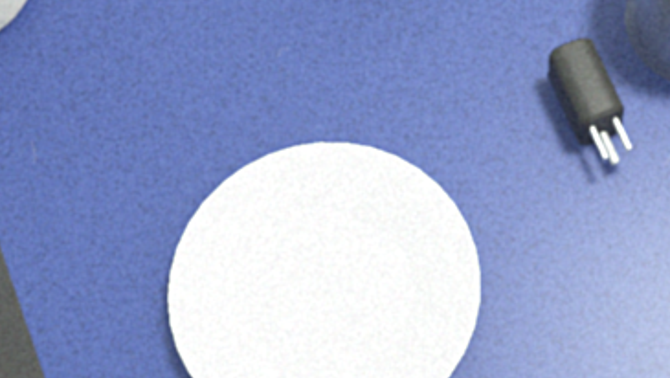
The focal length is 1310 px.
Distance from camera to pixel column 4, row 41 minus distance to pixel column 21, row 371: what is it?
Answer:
approximately 23.0cm
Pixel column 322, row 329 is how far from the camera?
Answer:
approximately 65.3cm
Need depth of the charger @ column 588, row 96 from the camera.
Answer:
approximately 64.5cm
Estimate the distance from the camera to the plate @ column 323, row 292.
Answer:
approximately 66.0cm
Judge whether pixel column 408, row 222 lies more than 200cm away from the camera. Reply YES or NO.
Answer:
NO
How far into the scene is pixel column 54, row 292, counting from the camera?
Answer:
approximately 68.3cm
